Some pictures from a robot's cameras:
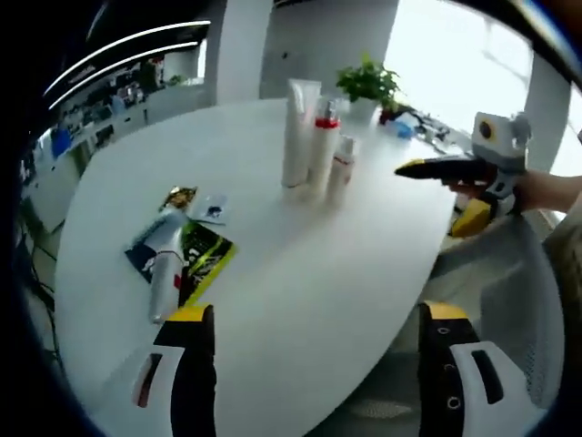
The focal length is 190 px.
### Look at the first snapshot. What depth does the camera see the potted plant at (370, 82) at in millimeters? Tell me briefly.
It's about 741 mm away.

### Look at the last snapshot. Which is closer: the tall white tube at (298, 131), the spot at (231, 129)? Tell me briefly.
Going with the tall white tube at (298, 131).

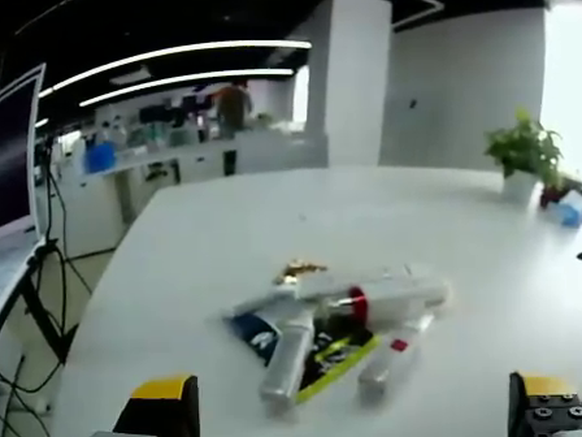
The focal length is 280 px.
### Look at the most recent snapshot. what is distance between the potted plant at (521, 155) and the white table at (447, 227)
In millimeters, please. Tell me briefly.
Straight line: 558 mm.

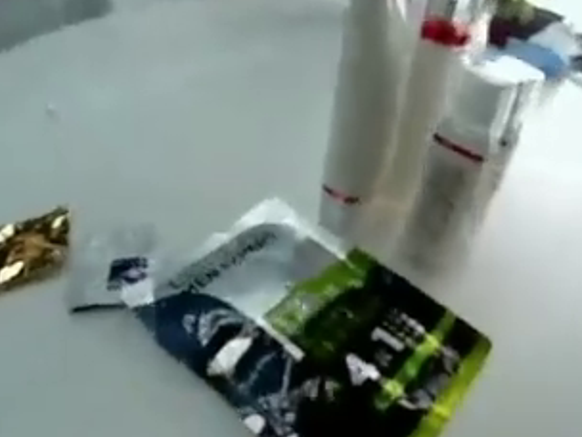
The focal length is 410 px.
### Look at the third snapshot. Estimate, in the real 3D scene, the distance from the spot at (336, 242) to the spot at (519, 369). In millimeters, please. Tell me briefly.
I'd say 124 mm.

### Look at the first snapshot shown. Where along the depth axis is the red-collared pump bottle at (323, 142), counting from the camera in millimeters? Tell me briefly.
The red-collared pump bottle at (323, 142) sits about 268 mm away.

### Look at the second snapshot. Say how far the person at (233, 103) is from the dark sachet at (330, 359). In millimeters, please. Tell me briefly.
Close to 3994 mm.

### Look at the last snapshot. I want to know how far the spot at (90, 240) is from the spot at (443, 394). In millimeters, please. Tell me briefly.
About 214 mm, straight-line.

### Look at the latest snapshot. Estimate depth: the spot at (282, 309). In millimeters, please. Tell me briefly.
It's roughly 191 mm from the lens.

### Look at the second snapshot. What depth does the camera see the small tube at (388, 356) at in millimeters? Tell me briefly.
I'd estimate 211 mm.

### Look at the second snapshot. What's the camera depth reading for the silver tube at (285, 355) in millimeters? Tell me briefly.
Somewhere near 222 mm.

